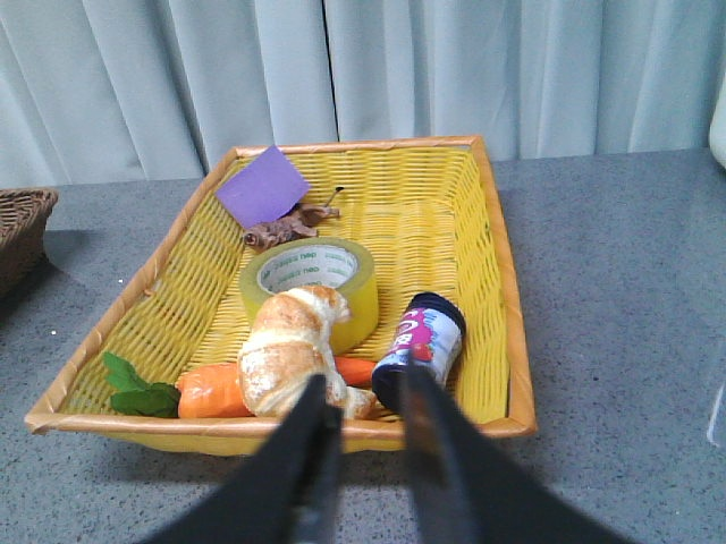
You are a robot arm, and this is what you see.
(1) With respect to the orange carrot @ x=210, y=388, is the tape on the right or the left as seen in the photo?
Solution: Right
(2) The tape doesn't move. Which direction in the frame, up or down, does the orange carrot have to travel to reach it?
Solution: Up
